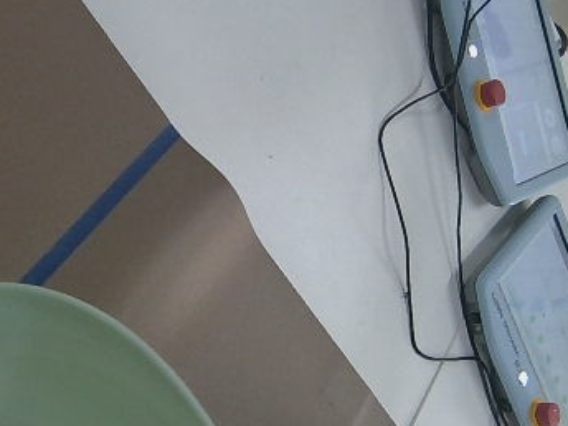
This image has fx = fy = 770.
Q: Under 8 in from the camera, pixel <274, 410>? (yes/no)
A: no
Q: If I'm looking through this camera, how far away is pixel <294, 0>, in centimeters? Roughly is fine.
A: Around 72 cm.
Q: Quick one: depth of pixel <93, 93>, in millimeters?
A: 429 mm.
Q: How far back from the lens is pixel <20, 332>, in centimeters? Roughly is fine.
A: It's roughly 22 cm from the lens.
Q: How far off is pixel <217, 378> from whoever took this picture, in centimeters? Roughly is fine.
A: It's 46 cm away.
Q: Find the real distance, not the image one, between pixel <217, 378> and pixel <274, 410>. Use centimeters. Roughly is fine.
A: About 5 cm apart.
